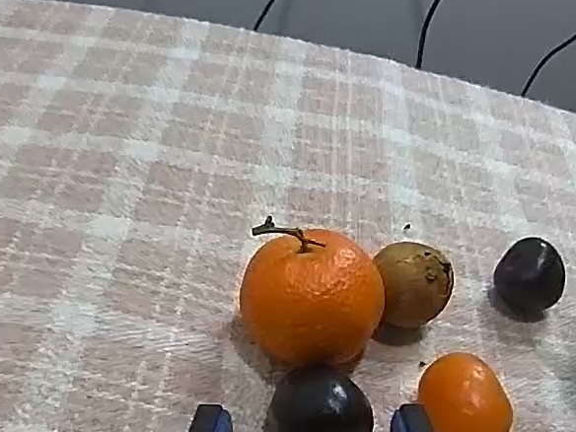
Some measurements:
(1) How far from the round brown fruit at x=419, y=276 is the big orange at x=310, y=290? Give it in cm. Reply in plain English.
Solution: distance from the big orange at x=310, y=290 to the round brown fruit at x=419, y=276 is roughly 4 cm
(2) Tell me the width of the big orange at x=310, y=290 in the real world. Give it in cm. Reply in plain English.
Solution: From the image, the width of the big orange at x=310, y=290 is estimated at 4 cm.
